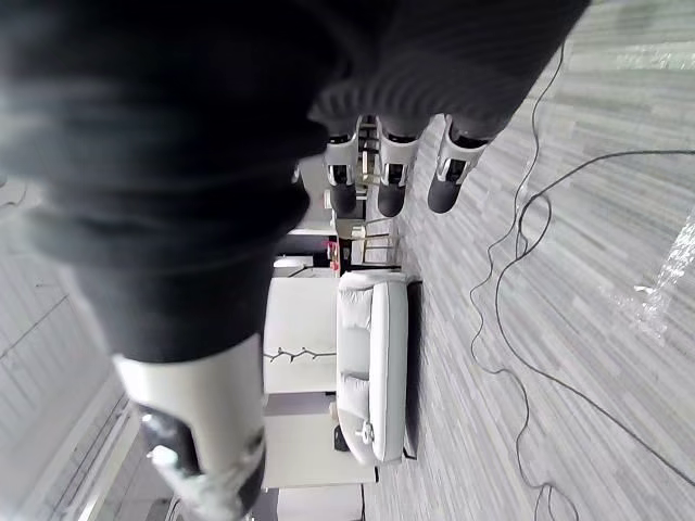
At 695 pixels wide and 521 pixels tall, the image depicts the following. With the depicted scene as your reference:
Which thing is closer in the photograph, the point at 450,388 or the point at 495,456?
the point at 495,456

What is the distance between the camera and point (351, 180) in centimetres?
16.5

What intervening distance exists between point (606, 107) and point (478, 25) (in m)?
1.07

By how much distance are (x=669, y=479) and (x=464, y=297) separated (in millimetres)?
1049

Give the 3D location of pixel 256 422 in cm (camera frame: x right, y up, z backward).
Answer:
(-2.0, -3.7, -8.1)

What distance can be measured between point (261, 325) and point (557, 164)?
3.950 feet

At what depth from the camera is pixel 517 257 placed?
122.9 cm

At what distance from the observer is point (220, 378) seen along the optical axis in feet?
0.23

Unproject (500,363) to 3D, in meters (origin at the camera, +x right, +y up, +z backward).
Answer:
(0.664, -0.368, -1.360)

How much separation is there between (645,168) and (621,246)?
7.34 inches

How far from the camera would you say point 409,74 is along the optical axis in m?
0.07

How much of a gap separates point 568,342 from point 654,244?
0.38 m

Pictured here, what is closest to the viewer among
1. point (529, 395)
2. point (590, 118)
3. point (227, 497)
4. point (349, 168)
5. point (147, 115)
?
point (147, 115)

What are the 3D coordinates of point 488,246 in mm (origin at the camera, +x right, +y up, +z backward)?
(651, 119, -1440)

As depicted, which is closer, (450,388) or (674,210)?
(674,210)

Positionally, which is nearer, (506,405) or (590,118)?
(590,118)

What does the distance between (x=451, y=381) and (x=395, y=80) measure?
6.548ft

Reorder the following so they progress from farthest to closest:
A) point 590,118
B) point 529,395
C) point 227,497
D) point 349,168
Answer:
point 529,395 > point 590,118 > point 349,168 > point 227,497

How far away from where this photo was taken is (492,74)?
7.2cm

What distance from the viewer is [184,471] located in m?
0.07

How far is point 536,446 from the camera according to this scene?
1.13 m

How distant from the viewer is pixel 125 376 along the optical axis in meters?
0.07

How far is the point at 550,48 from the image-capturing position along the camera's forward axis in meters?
0.07
